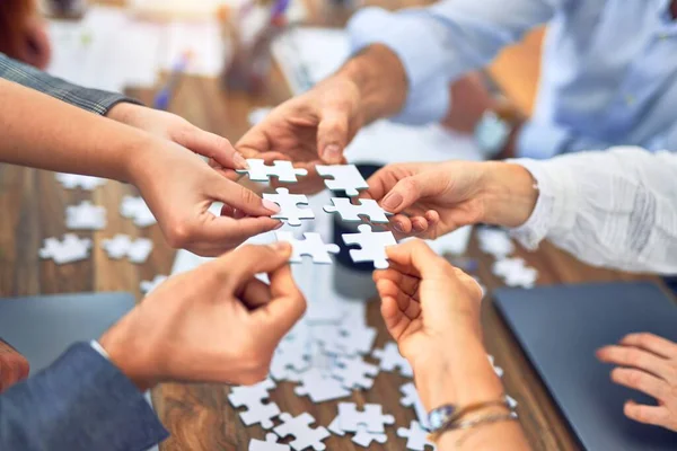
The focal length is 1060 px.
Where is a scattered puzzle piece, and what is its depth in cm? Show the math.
Pixel: (272, 170)
Opposite edges: (236, 169), (307, 173)
Apparent span = sqrt((307 - 236)**2 + (173 - 169)**2) = 71 px
Real span ~ 5.2 cm
Depth = focal length * real span / apparent span = 1060 * 5.2 / 71 = 77.6 cm
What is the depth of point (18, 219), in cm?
91.9
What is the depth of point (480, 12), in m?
1.044
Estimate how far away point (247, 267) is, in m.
0.669
